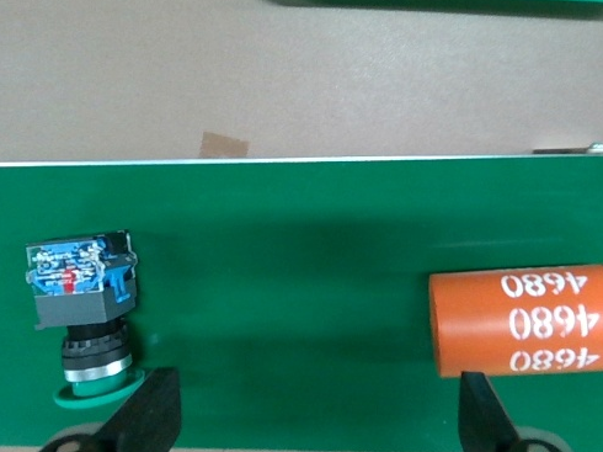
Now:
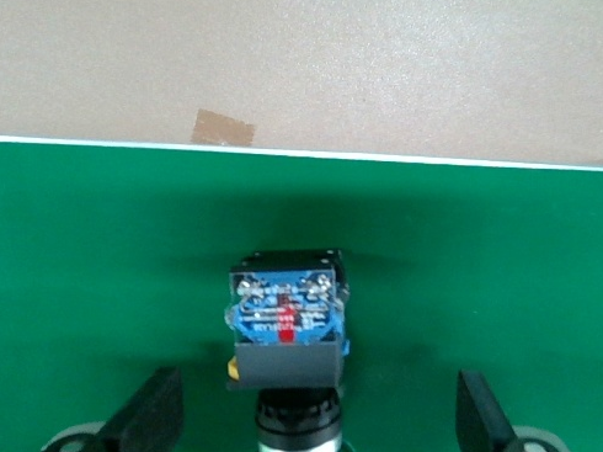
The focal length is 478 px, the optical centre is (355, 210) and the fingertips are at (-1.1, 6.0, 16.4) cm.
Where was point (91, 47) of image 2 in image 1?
[118, 89]
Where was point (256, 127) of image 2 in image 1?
[249, 143]
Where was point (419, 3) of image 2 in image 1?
[370, 37]
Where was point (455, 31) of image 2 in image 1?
[400, 57]
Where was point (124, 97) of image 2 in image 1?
[145, 126]
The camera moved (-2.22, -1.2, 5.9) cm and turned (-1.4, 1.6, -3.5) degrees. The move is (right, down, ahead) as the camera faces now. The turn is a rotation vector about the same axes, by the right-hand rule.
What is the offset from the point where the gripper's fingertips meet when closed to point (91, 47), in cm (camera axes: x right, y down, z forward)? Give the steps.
In image 1: (118, 89)
Lens distortion: small
Corrected for the turn = (118, 89) rotated by (1.4, -1.6, 3.5) degrees = (108, 60)
Shift in x = 108 - 91 = 17 px
Pixels from centre = 108 - 355 = -247 px
Depth = (focal length * move right - pixels from centre * move ahead) / shift = (478 * (-2.22) - (-247) * 5.9) / 17 = (-1061.16 - (-1457.3)) / 17 = 396.14 / 17 = 23.3 cm
Right of the camera = (x - centre x) * depth / focal length = (91 - 355) * 23.3 / 478 = -12.9 cm
Down from the camera = (y - centre y) * depth / focal length = (47 - 210) * 23.3 / 478 = -7.9 cm
From the fingertips = (right, down, depth) - fingertips = (-12.9, -7.9, 23.3) - (-1.1, 6.0, 16.4) = (-11.8, -13.9, 6.9) cm
Between the fingers? no
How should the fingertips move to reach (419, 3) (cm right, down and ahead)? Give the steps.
In image 1: (370, 37)
Lens distortion: small
Corrected for the turn = (370, 37) rotated by (1.4, -1.6, 3.5) degrees = (368, 25)
Shift in x = 368 - 419 = -51 px
Pixels from centre = 368 - 355 = 13 px
Depth = (focal length * move right - pixels from centre * move ahead) / shift = (478 * (-2.22) - 13 * 5.9) / (-51) = (-1061.16 - 76.7) / (-51) = -1137.86 / (-51) = 22.3 cm
Right of the camera = (x - centre x) * depth / focal length = (419 - 355) * 22.3 / 478 = 3.0 cm
Down from the camera = (y - centre y) * depth / focal length = (3 - 210) * 22.3 / 478 = -9.7 cm
From the fingertips = (right, down, depth) - fingertips = (3.0, -9.7, 22.3) - (-1.1, 6.0, 16.4) = (4.1, -15.7, 5.9) cm
Between the fingers? no
